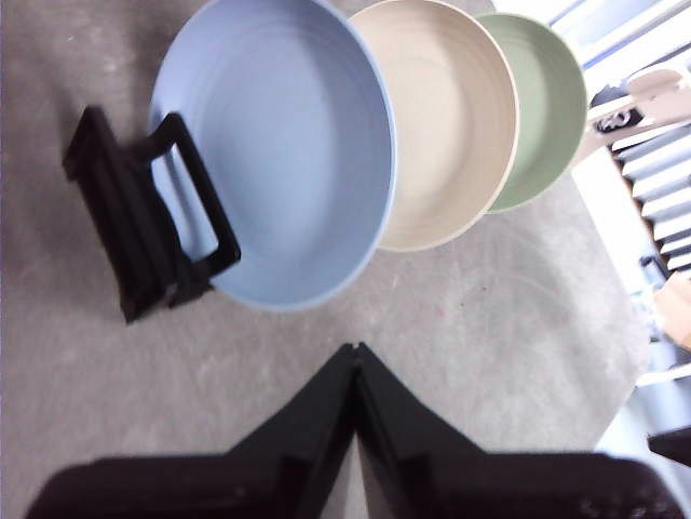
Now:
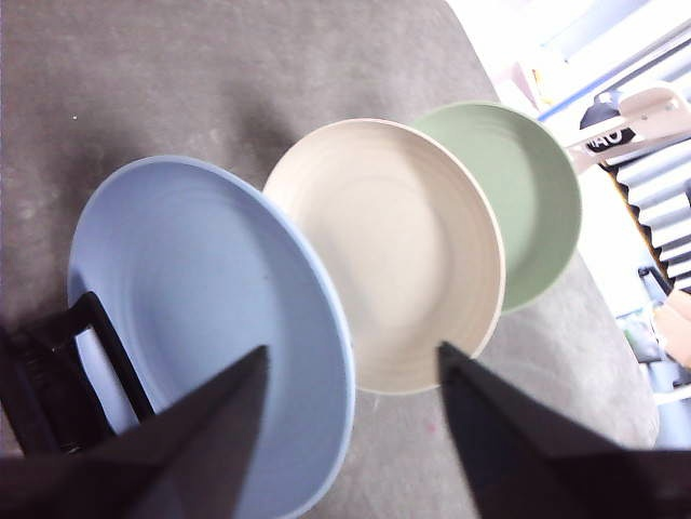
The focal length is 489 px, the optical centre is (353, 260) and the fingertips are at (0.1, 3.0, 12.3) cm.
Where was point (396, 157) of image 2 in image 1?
[431, 39]
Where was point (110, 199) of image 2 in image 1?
[200, 27]
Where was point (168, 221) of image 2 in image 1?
[245, 52]
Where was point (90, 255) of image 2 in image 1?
[172, 86]
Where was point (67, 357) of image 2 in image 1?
[147, 180]
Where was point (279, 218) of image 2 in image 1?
[356, 37]
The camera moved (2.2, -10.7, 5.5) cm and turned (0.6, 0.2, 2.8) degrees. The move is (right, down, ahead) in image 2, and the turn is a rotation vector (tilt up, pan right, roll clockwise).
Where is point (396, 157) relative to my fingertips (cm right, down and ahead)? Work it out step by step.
Match in image 1: (431, 39)
Lens distortion: small
Corrected for the turn = (431, 39) rotated by (-0.6, -0.2, -2.8) degrees = (418, 42)
Shift in y = 42 - 157 = -115 px
Pixels from centre = 42 - 260 = -218 px
Depth = (focal length * move down - pixels from centre * move ahead) / shift = (489 * (-10.7) - (-218) * 5.5) / (-115) = (-5232.3 - (-1199)) / (-115) = -4033.3 / (-115) = 35.1 cm
Right of the camera = (x - centre x) * depth / focal length = (396 - 353) * 35.1 / 489 = 3.1 cm
Down from the camera = (y - centre y) * depth / focal length = (157 - 260) * 35.1 / 489 = -7.4 cm
From the fingertips = (right, down, depth) - fingertips = (3.1, -7.4, 35.1) - (0.1, 3.0, 12.3) = (3.0, -10.4, 22.8) cm
Would the fingertips close on that exact spot? no
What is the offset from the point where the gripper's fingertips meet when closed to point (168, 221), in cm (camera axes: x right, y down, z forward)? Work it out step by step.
Match in image 1: (245, 52)
Lens distortion: small
Corrected for the turn = (245, 52) rotated by (-0.6, -0.2, -2.8) degrees = (234, 63)
Shift in y = 63 - 221 = -158 px
Pixels from centre = 63 - 260 = -197 px
Depth = (focal length * move down - pixels from centre * move ahead) / shift = (489 * (-10.7) - (-197) * 5.5) / (-158) = (-5232.3 - (-1083.5)) / (-158) = -4148.8 / (-158) = 26.3 cm
Right of the camera = (x - centre x) * depth / focal length = (168 - 353) * 26.3 / 489 = -9.9 cm
Down from the camera = (y - centre y) * depth / focal length = (221 - 260) * 26.3 / 489 = -2.1 cm
From the fingertips = (right, down, depth) - fingertips = (-9.9, -2.1, 26.3) - (0.1, 3.0, 12.3) = (-10.0, -5.1, 14.0) cm
Would the fingertips close on that exact spot? no
